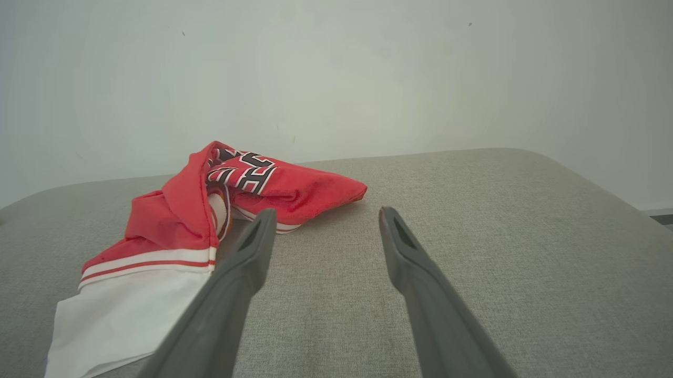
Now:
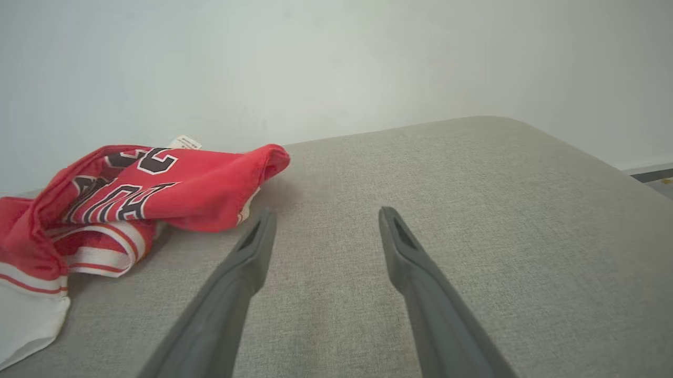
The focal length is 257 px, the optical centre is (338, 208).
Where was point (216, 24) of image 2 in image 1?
[260, 47]
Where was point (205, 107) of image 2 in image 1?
[241, 121]
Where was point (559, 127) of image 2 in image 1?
[582, 163]
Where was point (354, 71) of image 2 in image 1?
[384, 97]
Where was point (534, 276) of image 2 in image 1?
[554, 308]
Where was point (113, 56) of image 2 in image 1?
[163, 68]
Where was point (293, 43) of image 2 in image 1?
[329, 68]
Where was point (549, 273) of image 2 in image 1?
[569, 306]
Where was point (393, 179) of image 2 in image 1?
[420, 204]
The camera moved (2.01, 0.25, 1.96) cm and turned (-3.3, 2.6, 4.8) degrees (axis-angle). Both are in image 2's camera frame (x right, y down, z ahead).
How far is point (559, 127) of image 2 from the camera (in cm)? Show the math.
In image 1: (582, 163)
Lens distortion: too large to triangulate
Depth by eye ≈ 61.4 cm
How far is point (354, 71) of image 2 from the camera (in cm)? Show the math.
In image 1: (384, 97)
Lens distortion: small
With the camera's turn undone = (384, 97) rotated by (3.3, -2.6, -4.8) degrees = (363, 77)
Disparity in x = 363 - 354 = 9 px, too small to triangulate
Depth by eye ≈ 53.2 cm
